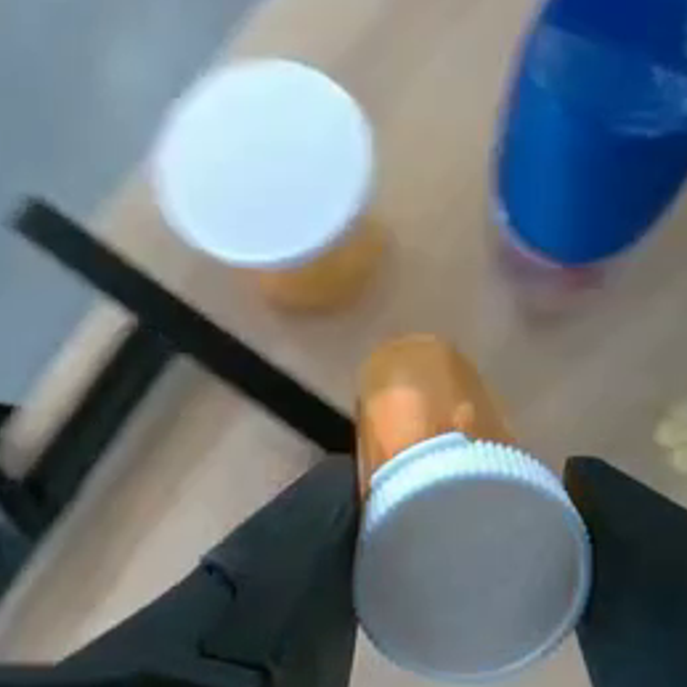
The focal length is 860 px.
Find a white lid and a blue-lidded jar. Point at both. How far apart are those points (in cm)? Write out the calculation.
White lid: pixel (266, 173), depth ≈ 18.1 cm
Blue-lidded jar: pixel (619, 91), depth ≈ 15.1 cm
Offset across the image ≈ 6.7 cm
Depth offset = 18.1 − 15.1 = 3.0 cm
Total distance = √(offset across the image² + depth offset²) = √(6.7² + 3.0²) = 7.3 cm
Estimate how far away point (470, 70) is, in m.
0.250
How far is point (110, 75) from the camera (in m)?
1.320
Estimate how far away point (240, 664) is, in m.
0.058
